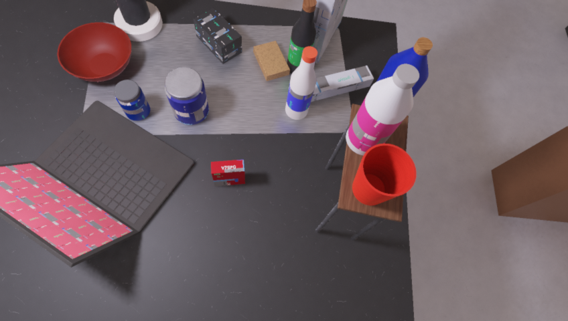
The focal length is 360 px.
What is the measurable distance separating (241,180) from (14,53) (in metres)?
0.70

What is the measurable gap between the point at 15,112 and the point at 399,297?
39.72 inches

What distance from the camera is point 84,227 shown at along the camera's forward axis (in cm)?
70.5

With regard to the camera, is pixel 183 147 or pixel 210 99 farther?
pixel 210 99

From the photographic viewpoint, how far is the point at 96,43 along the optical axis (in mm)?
957

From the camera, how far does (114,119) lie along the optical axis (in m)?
0.88

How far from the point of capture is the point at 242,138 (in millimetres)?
907

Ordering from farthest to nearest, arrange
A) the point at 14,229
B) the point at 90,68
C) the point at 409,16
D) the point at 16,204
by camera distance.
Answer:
the point at 409,16 → the point at 90,68 → the point at 14,229 → the point at 16,204

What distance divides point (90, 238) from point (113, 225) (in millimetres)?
77

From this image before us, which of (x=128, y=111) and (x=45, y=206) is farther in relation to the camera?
(x=128, y=111)

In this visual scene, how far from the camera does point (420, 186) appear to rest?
5.655ft

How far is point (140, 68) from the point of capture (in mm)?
959

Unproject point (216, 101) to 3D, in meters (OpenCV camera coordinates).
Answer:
(-0.176, -0.155, 0.941)

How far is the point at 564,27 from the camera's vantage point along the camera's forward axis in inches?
87.65

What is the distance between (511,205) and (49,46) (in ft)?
6.06

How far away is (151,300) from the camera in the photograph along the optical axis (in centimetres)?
74.5

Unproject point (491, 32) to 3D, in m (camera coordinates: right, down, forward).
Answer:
(1.246, -0.769, 2.154)
